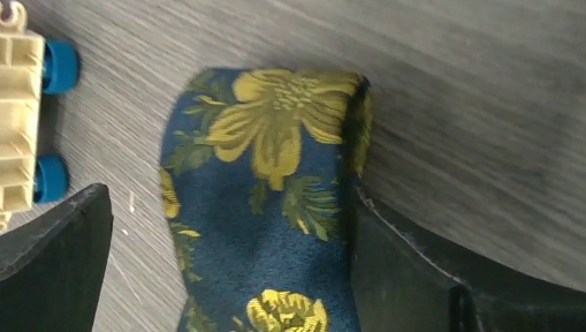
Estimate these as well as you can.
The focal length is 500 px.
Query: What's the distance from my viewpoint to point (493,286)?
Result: 0.079 m.
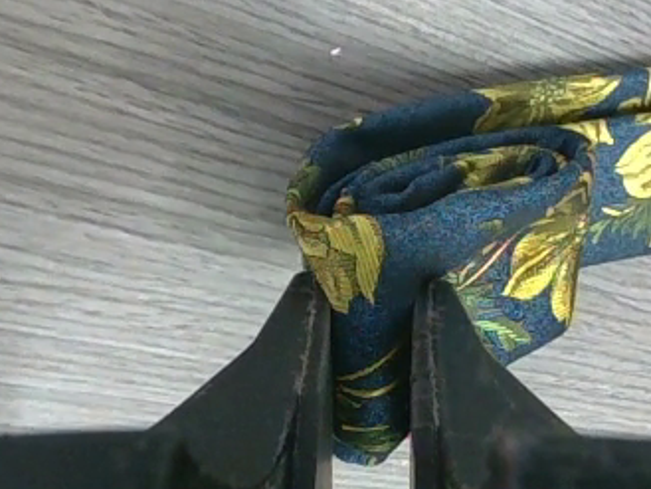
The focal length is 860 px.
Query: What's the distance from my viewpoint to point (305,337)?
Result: 0.111 m.
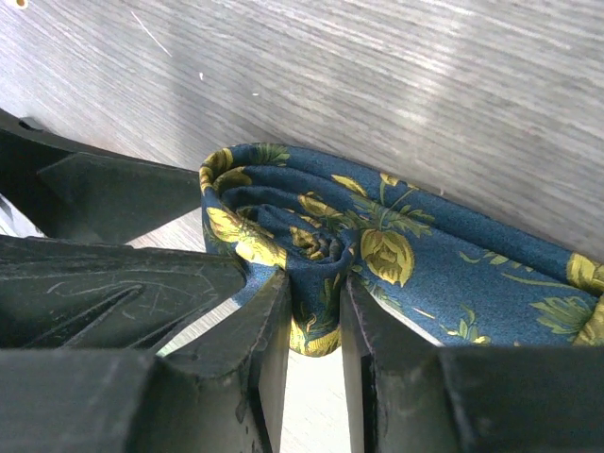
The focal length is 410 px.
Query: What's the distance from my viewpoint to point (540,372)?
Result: 0.031 m.
